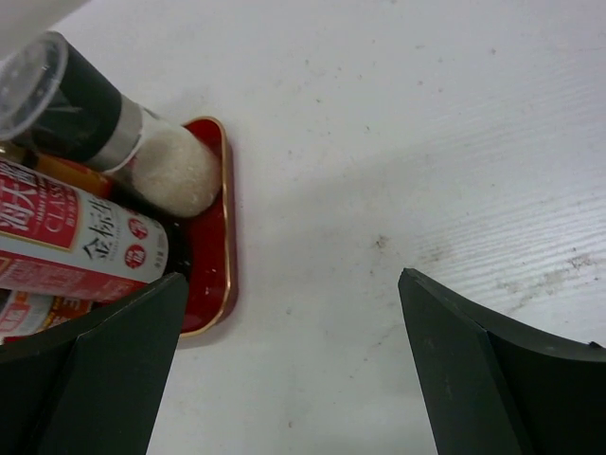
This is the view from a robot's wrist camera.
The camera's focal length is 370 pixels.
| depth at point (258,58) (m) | 0.31 |
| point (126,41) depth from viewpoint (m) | 0.42 |
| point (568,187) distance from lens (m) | 0.19 |
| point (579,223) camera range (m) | 0.18 |
